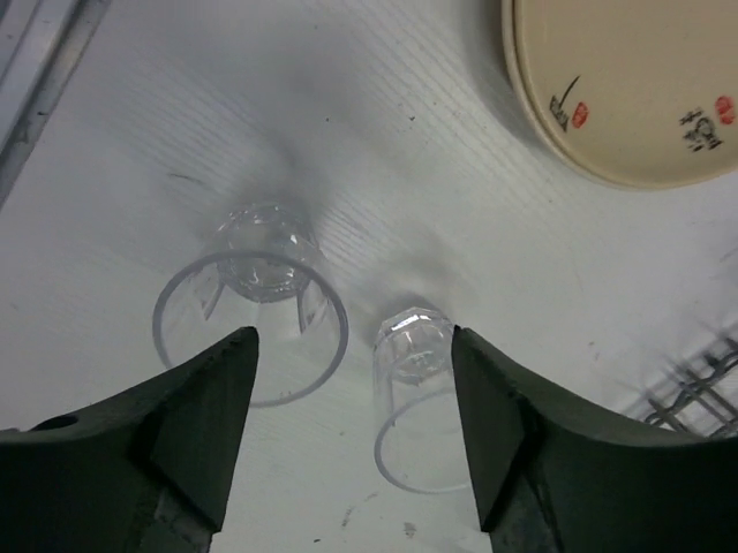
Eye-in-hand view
Give me the range from the camera to the surface at (506, 387).
9.3 cm
So how far away from us is the surface at (324, 217) in this picture?
20.6 cm
Estimate the distance between the camera and the surface at (235, 522).
30.3 cm
Estimate the distance between the camera and the surface at (179, 275).
20.8 cm
Looking at this photo, what's the depth of the surface at (423, 74)?
18.2 cm
Give me the depth of the surface at (490, 126).
19.6 cm
